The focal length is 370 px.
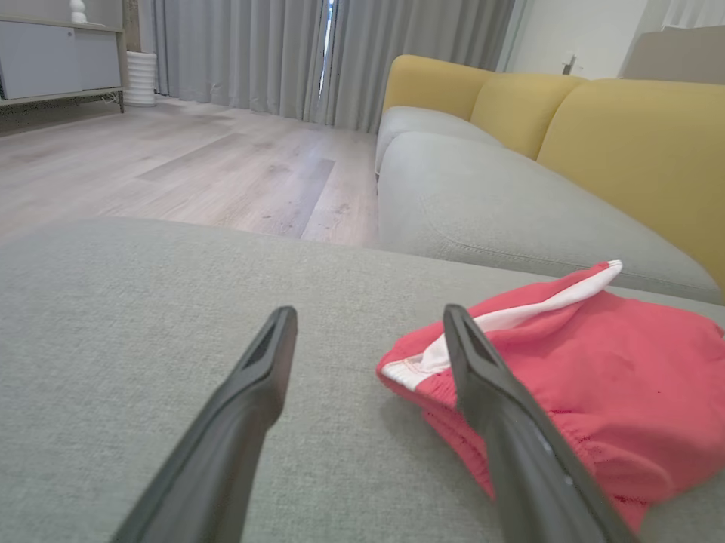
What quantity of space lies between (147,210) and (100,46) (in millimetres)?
1595

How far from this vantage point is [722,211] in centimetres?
68.7

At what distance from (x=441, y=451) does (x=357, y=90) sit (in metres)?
3.511

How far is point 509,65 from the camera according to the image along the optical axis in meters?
2.846

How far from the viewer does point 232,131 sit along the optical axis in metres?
2.508

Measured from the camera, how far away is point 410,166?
3.289 ft

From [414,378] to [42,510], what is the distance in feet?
0.519

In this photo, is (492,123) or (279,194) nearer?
(279,194)

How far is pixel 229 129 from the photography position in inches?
99.74

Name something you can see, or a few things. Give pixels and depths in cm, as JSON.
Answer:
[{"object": "garment", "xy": [602, 362], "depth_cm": 21.4}, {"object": "grey sofa seat", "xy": [488, 196], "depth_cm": 71.1}]

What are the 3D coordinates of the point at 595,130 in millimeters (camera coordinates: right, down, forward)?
(734, -447, 1156)

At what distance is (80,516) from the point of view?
0.432 feet

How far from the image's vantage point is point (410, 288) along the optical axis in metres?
0.320

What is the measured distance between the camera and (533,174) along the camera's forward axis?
99.2 centimetres

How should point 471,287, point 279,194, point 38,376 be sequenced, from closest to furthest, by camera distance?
point 38,376
point 471,287
point 279,194

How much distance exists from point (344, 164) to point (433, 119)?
22.18 inches

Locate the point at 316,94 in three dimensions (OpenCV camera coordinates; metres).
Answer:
(-0.402, -1.558, 3.310)

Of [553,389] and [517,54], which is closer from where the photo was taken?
[553,389]
